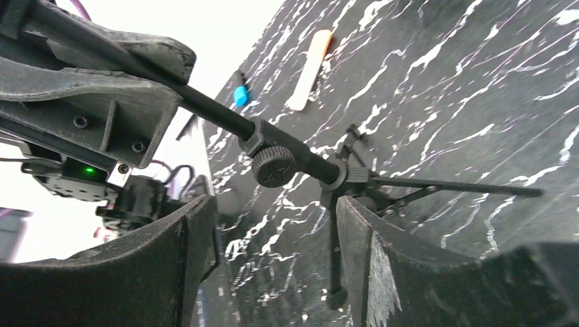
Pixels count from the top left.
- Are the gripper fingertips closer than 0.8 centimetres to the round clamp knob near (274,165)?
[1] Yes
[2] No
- 2
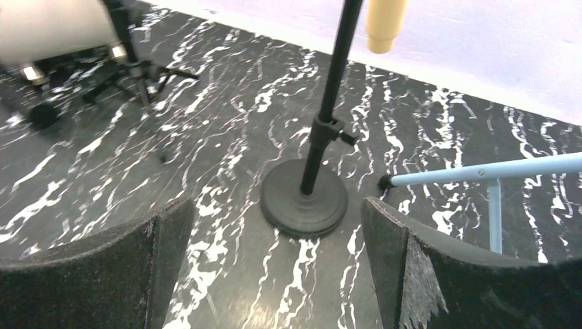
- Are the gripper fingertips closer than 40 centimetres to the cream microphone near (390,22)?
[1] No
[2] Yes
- 2
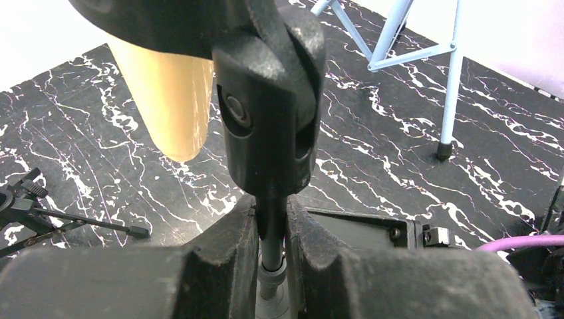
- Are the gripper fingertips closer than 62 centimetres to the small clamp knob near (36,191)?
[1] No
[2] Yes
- 2
